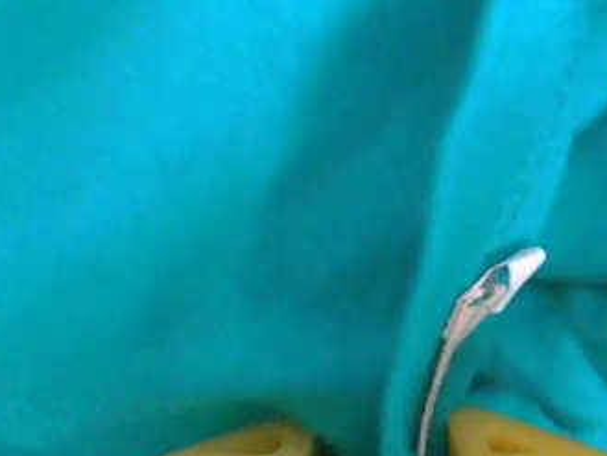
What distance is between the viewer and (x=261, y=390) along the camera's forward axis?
0.086m

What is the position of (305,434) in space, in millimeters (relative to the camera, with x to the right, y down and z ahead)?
(0, 23, 83)

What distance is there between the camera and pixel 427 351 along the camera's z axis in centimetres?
7.3

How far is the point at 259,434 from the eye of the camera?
0.084 meters

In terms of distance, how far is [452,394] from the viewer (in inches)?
3.13

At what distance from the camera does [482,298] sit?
74 millimetres

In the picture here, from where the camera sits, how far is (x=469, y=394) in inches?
3.39

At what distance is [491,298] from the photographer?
0.074 meters

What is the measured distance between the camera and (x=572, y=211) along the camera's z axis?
84 millimetres

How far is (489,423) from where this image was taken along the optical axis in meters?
0.083

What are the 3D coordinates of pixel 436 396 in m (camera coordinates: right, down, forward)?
(0.014, 0.017, 0.076)
